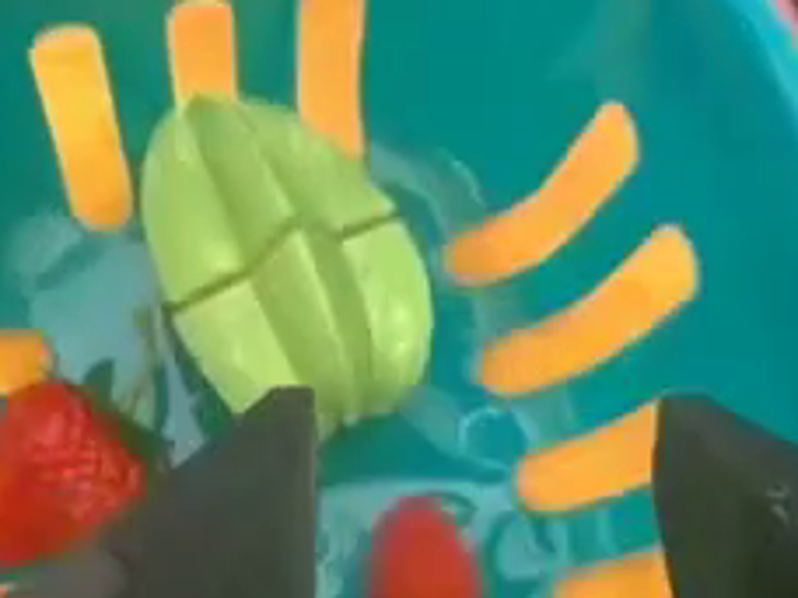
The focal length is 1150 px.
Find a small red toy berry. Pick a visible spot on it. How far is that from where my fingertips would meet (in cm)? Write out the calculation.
Where the fingertips would meet: pixel (477, 473), depth ≈ 10.9 cm
Small red toy berry: pixel (421, 585), depth ≈ 23.1 cm
Ahead = object depth - fingertip depth = 23.1 - 10.9 = 12.2 cm
Right of the fingertips ≈ 0.1 cm
Down from the fingertips ≈ 4.4 cm
Distance = √(ahead² + right² + down²) = √(12.2² + 0.1² + 4.4²) = 13.0 cm
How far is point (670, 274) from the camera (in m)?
0.214
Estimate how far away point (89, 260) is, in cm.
24.1
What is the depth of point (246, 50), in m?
0.225
